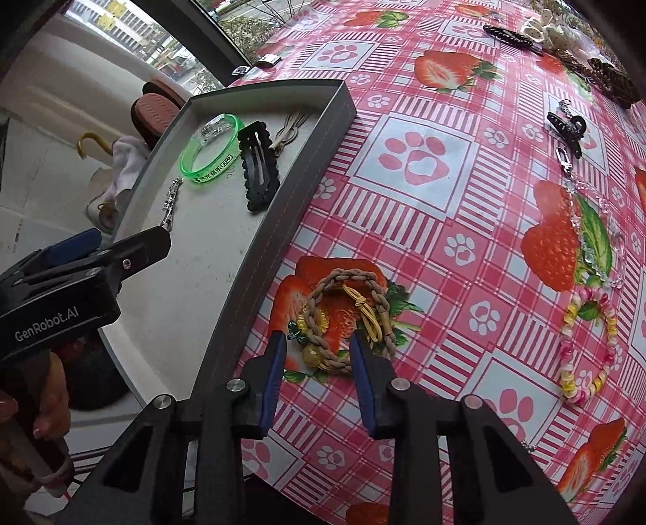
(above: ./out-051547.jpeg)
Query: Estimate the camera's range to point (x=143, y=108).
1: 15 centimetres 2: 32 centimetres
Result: 2
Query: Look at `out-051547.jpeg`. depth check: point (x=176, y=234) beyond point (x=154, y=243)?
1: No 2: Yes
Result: 2
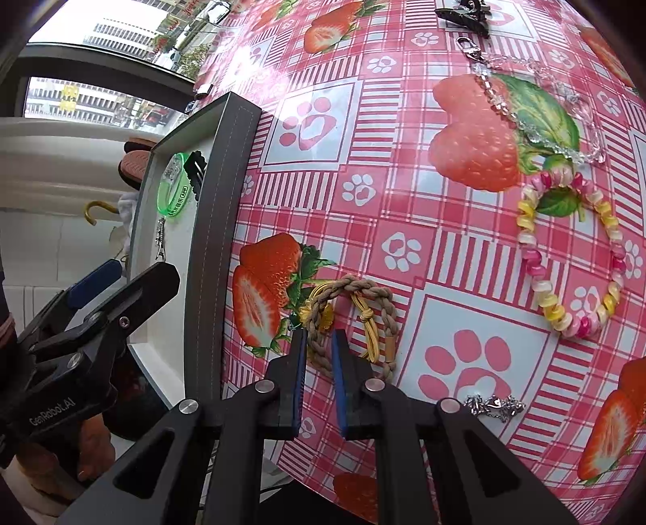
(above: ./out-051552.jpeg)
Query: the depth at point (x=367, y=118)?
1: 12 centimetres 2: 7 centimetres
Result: 1
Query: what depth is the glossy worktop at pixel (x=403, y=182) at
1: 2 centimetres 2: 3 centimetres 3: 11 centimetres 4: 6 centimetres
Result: 3
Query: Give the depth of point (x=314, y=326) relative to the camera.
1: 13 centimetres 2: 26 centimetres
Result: 1
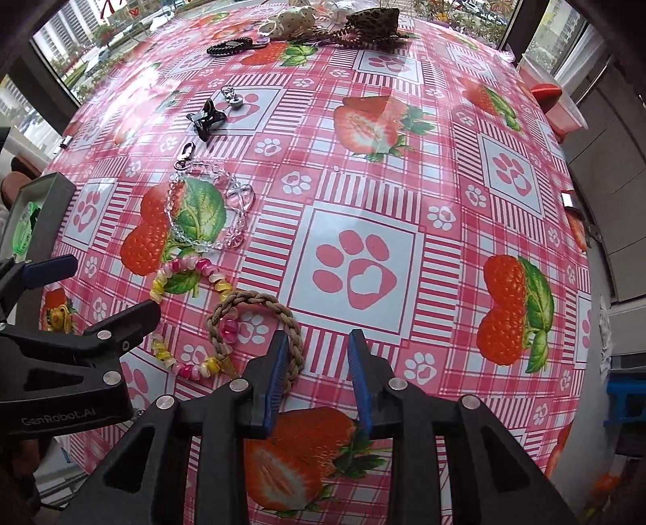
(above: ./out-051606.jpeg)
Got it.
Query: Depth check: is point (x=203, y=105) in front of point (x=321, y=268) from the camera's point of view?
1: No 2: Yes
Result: 1
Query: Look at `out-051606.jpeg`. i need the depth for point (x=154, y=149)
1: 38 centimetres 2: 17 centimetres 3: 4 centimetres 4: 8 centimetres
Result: 2
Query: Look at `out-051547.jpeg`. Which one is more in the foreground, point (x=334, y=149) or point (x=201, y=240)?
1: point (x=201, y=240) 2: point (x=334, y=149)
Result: 2
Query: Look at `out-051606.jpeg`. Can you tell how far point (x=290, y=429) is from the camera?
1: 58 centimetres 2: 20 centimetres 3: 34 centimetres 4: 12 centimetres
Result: 4
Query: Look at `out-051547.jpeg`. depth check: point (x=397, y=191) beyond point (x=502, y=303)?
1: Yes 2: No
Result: 1
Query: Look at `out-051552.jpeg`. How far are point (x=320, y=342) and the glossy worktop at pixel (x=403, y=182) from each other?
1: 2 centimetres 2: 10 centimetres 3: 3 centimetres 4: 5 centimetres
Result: 2
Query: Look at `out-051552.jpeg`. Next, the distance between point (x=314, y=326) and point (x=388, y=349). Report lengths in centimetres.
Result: 4 centimetres
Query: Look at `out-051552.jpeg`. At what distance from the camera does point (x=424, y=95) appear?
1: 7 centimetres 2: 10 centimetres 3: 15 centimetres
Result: 2
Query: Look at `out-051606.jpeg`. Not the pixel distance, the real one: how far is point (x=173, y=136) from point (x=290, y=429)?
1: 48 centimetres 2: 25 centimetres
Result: 2
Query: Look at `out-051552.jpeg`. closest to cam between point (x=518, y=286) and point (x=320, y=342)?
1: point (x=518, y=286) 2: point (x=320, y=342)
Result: 1
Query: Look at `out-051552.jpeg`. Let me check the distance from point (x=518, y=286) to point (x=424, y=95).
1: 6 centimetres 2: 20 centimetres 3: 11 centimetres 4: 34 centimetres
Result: 3
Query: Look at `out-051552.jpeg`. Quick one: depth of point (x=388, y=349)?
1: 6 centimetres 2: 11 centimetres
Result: 2
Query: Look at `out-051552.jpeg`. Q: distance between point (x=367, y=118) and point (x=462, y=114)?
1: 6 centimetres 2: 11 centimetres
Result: 1
